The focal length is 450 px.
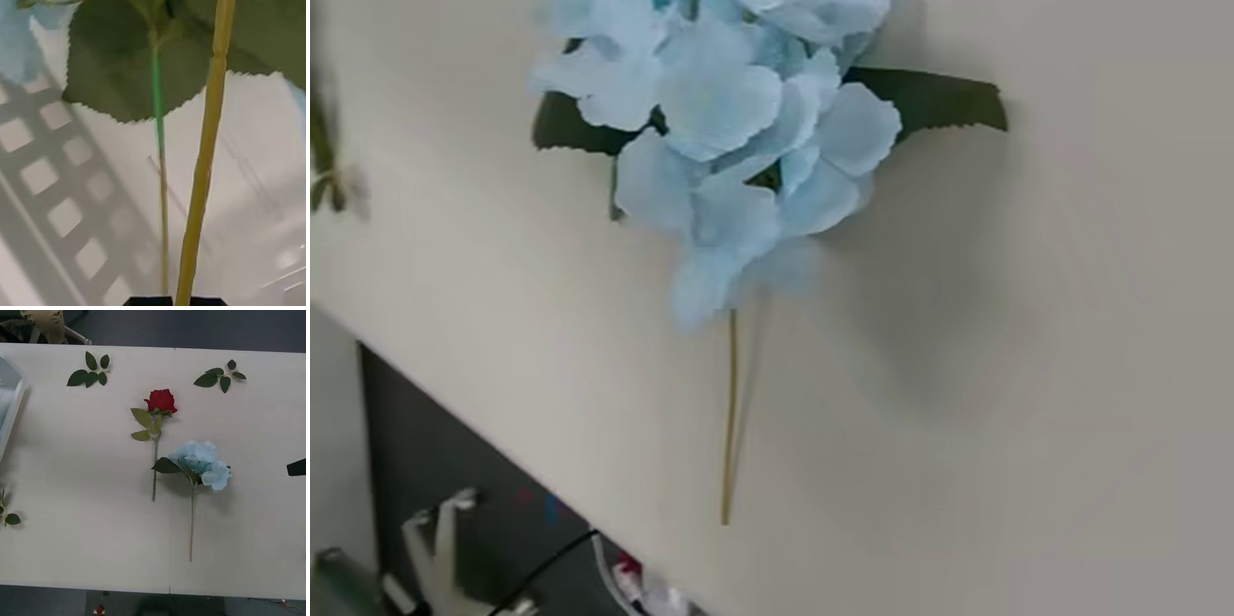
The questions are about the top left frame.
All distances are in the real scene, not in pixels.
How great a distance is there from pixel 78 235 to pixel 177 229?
74mm

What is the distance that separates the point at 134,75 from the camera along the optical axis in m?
0.261

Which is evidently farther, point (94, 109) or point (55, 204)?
point (94, 109)

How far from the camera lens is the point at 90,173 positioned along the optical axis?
277mm

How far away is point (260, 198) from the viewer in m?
0.277

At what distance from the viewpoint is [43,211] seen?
234 millimetres

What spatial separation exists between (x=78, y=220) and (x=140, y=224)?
0.177 feet

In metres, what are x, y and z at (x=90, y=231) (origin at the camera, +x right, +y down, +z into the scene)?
(-0.034, 0.042, 0.255)

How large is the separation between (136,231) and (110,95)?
85mm

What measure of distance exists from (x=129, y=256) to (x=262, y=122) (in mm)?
109

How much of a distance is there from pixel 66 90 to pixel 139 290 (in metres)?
0.127

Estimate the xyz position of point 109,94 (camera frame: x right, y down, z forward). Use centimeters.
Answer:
(-2.6, -3.6, 27.5)

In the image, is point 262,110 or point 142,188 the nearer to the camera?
point 262,110

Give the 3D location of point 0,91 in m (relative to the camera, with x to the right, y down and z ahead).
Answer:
(-0.082, -0.034, 0.245)

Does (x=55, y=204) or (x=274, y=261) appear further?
(x=274, y=261)

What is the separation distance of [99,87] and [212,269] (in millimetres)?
135

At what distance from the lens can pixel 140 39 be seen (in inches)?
9.67

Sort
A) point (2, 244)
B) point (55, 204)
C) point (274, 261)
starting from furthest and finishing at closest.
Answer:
1. point (274, 261)
2. point (55, 204)
3. point (2, 244)

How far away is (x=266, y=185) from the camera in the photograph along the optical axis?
273mm

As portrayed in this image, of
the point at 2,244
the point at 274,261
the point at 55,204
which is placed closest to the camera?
the point at 2,244

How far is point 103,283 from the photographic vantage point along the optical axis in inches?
9.67

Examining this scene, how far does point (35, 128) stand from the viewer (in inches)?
10.03

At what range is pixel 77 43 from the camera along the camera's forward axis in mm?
266
